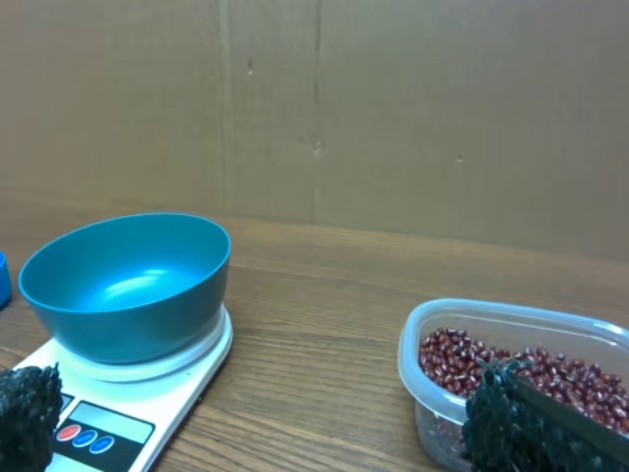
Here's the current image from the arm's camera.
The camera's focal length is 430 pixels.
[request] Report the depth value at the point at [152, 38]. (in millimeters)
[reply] About 618 millimeters.
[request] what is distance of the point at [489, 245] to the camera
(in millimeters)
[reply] About 604 millimeters.
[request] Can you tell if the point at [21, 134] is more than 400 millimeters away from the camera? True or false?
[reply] True.
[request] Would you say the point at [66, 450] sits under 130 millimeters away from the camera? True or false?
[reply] False.
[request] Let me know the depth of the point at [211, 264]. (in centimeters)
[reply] About 38.7 centimeters.
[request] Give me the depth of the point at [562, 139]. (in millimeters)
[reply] About 543 millimeters.
